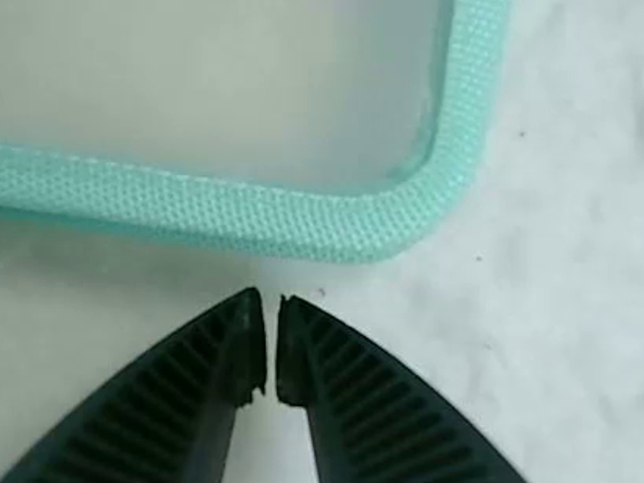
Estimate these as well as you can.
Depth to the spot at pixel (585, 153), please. ~18.1 centimeters.
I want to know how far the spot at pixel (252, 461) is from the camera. ~16.4 centimeters.
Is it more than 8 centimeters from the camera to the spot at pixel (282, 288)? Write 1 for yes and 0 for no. 1
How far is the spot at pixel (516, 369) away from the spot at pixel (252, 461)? ~6.7 centimeters.
